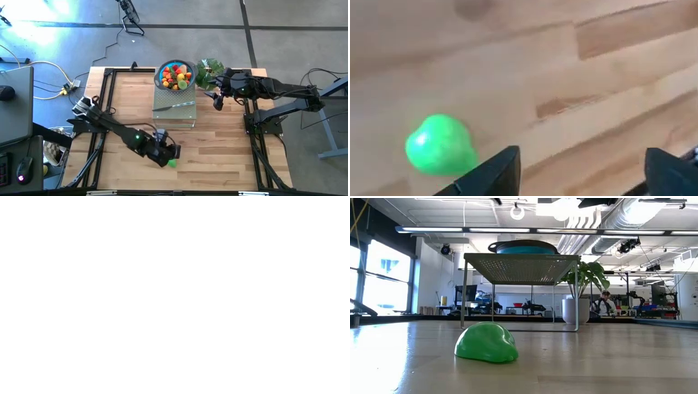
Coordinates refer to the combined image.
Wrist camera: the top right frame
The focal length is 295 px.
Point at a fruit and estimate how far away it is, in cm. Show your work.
Pixel: (439, 144)
Edges: (407, 158), (470, 136)
Size in pixels = √((470 - 407)² + (158 - 136)²) = 67 px
True size ≈ 5.0 cm
Depth = focal length · true size / size in pixels = 295 · 5.0 / 67 = 22.0 cm
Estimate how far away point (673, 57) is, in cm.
39.8
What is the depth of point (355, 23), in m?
0.200
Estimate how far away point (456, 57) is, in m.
0.241
